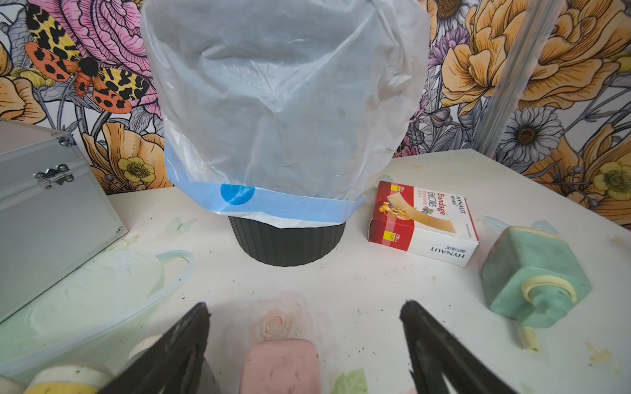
Q: How far ahead of the fingertips is the bandage box @ (x=421, y=222), measured along the gripper's pointing direction? Tell me briefly.
A: 0.195 metres.
Q: From the tips of the fingers, how far forward along the approach axis is the green sharpener @ (x=535, y=282)? Tell me briefly.
A: 0.087 metres forward.
Q: Estimate how far the bandage box @ (x=421, y=222) sits to the left or right of the gripper tips. Tell me briefly.
A: Looks like 0.159 metres right.
Q: I need to center on the green sharpener @ (x=535, y=282). Shift left or right? Tell me briefly.
A: For the green sharpener @ (x=535, y=282), it's right.
